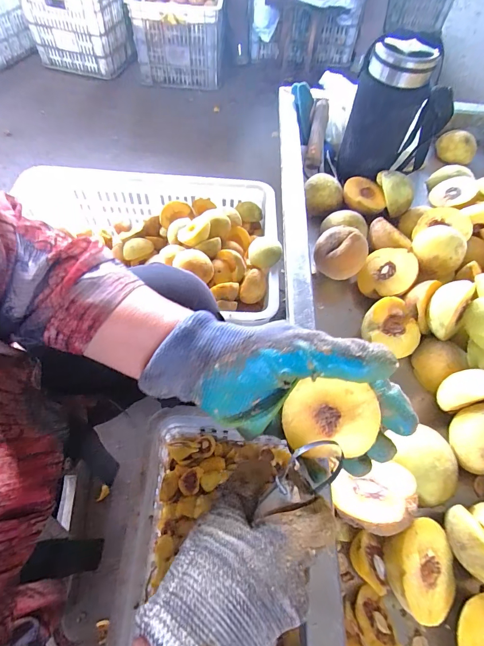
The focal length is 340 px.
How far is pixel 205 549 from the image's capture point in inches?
7.08

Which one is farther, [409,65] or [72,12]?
[72,12]

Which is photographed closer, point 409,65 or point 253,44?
point 409,65

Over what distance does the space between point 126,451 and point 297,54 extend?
185.3cm

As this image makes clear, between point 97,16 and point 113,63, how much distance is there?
0.220m

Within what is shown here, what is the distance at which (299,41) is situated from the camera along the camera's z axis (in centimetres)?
152.4

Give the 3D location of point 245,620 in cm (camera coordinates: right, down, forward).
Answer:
(0.2, 14.2, 16.1)

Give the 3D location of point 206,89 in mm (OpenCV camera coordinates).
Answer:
(-157, -1043, 1504)

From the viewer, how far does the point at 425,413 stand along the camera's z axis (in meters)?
0.355

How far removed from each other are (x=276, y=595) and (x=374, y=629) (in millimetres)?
145

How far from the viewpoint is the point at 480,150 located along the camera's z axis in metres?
0.638

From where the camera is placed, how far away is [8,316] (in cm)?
23.0

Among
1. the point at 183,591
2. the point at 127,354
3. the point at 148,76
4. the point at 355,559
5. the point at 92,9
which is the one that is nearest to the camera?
the point at 183,591

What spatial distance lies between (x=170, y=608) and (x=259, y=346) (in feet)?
0.454

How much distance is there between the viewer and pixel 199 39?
1333 mm

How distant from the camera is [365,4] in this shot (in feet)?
4.771

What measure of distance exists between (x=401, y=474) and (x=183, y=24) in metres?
1.639

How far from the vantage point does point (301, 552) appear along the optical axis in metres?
0.176

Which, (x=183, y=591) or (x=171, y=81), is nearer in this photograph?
(x=183, y=591)

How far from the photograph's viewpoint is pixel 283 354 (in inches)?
7.92

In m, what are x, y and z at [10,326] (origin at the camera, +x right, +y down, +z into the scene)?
(-0.160, 0.002, 0.234)

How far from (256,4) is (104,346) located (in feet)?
5.693

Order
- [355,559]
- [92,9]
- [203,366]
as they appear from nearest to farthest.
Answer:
[203,366], [355,559], [92,9]
